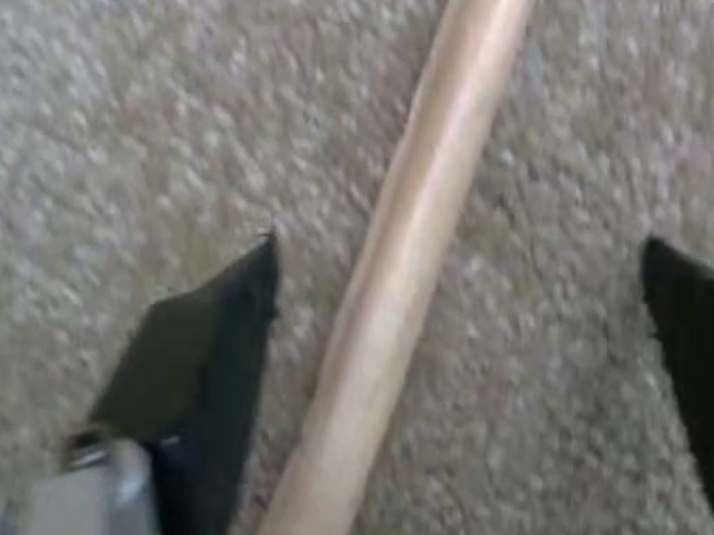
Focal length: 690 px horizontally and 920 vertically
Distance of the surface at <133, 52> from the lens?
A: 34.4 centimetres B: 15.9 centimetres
B
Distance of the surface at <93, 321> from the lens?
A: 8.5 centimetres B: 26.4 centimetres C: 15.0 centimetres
C
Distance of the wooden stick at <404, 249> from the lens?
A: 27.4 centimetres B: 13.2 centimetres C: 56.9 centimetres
B
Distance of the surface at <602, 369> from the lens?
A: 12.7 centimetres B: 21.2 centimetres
A
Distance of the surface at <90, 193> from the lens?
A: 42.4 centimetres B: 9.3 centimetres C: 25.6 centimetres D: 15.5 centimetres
D
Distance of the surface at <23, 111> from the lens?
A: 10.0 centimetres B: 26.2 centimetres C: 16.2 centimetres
C
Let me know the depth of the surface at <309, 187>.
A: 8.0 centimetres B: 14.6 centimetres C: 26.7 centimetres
B
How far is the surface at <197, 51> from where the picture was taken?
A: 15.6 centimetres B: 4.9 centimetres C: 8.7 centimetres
A
